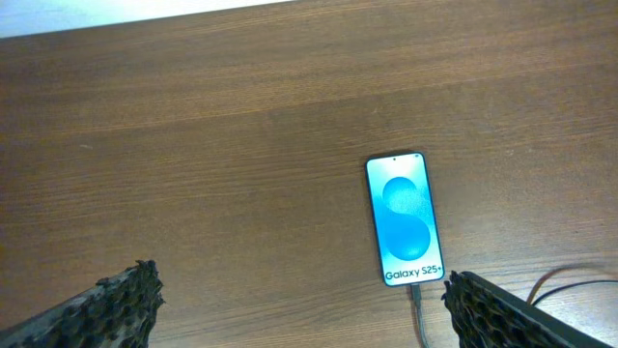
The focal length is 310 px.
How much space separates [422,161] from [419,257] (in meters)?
0.119

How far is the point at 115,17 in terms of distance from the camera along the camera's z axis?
41.9cm

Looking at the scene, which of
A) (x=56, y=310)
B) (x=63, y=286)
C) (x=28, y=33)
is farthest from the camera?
(x=28, y=33)

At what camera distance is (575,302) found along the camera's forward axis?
38.8 cm

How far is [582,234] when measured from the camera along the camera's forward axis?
1.305ft

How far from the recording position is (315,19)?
1.416 feet

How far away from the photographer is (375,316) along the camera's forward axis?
0.384 m

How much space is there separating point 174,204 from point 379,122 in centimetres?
28.6

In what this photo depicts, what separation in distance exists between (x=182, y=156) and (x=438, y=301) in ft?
1.228

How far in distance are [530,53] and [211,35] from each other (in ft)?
1.442

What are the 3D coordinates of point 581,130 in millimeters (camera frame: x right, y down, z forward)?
(365, -60, 415)

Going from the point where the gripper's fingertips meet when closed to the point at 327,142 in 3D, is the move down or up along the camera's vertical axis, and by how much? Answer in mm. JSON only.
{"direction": "up", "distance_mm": 75}

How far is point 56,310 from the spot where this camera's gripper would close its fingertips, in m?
0.061

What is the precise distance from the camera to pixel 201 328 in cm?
38.1

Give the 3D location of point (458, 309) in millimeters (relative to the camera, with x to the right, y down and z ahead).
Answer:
(45, 41, 94)

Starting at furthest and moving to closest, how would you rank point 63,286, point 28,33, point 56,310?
point 28,33 → point 63,286 → point 56,310

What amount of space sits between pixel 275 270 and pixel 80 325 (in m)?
0.334

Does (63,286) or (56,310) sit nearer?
(56,310)

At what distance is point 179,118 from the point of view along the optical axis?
414 millimetres

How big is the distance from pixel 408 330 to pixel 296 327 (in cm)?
13.8

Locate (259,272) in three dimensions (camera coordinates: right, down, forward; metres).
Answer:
(-0.063, 0.121, 0.390)

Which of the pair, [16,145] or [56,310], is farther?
[16,145]

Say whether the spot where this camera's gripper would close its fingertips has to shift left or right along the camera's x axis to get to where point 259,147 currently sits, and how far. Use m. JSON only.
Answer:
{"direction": "left", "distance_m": 0.065}

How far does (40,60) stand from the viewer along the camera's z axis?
42.2 cm

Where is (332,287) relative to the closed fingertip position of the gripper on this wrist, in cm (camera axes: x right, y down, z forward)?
(3.0, 10.6, 29.3)

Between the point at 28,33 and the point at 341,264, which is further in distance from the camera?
the point at 28,33

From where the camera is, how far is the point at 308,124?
41.4 cm
